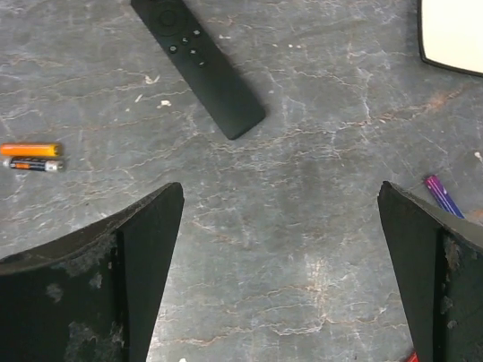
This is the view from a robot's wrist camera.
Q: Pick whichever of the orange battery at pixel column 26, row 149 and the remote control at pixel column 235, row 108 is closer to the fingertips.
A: The remote control.
